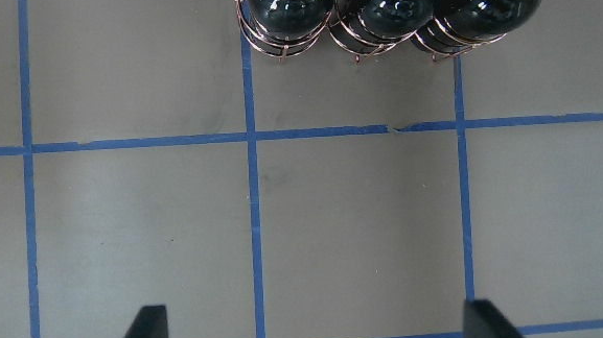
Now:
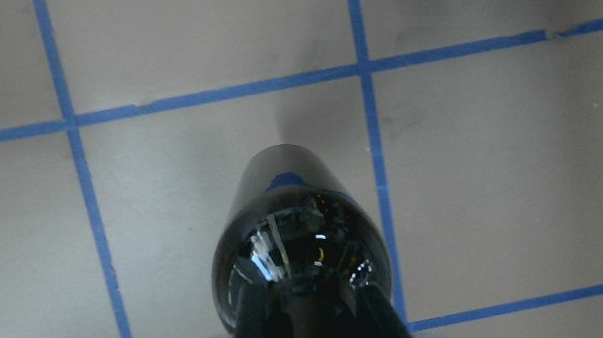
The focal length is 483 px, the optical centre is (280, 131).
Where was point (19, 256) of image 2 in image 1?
out of view
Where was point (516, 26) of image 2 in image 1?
[364, 120]
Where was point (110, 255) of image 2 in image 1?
[36, 256]
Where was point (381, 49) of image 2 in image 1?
[265, 124]
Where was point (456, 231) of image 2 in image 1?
[311, 272]
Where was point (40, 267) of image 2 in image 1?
out of view
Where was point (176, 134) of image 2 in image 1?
[104, 167]
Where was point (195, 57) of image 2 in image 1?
[128, 113]
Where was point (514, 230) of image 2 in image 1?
[357, 278]
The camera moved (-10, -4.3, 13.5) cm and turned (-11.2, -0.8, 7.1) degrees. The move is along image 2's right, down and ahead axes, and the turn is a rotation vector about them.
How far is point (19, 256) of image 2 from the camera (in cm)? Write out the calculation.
In image 1: out of view, so can't triangulate
Depth: about 40.9 cm
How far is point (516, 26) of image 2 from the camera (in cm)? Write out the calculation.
In image 1: (364, 120)
Lens distortion: small
Corrected for the turn = (364, 120) rotated by (11.2, 0.8, -7.1) degrees = (365, 13)
Shift in x = 365 - 516 = -151 px
Pixels from centre = 365 - 280 = 85 px
Depth = (focal length * move right - pixels from centre * move ahead) / shift = (483 * (-10) - 85 * 13.5) / (-151) = (-4830 - 1147.5) / (-151) = -5977.5 / (-151) = 39.6 cm
